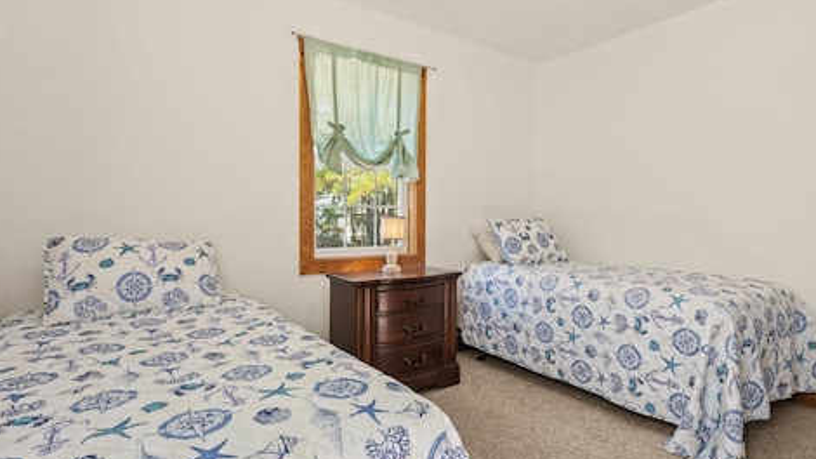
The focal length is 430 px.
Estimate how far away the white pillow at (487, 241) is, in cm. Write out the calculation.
Edge pixels: (480, 224), (497, 262)
True span ≈ 33.9 cm
Span in the image = √((497 - 480)² + (262 - 224)²) = 42 px
Depth = focal length · true span / span in the image = 430 · 33.9 / 42 = 347.1 cm
